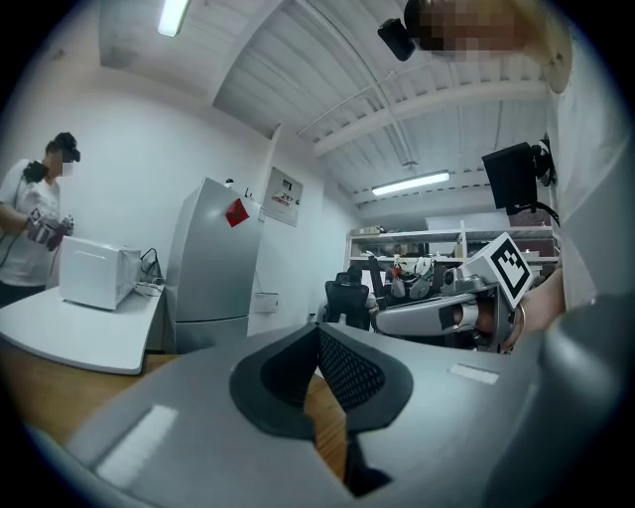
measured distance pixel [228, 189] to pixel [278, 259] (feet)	3
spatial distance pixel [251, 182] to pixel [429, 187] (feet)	11
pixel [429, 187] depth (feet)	8
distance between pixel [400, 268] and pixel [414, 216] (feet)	9
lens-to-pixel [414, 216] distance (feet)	10
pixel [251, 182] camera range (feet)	5
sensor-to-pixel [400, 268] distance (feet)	3
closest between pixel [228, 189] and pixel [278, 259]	pixel [228, 189]
